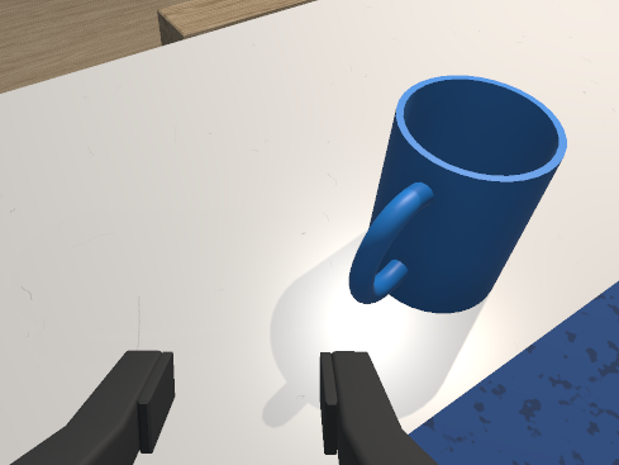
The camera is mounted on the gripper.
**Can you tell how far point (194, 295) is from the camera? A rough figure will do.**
26 cm.

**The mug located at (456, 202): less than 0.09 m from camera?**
No.

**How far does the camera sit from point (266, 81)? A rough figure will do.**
38 cm.

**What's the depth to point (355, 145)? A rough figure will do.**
34 cm.

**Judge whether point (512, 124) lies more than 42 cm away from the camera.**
No.

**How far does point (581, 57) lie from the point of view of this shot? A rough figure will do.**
42 cm.

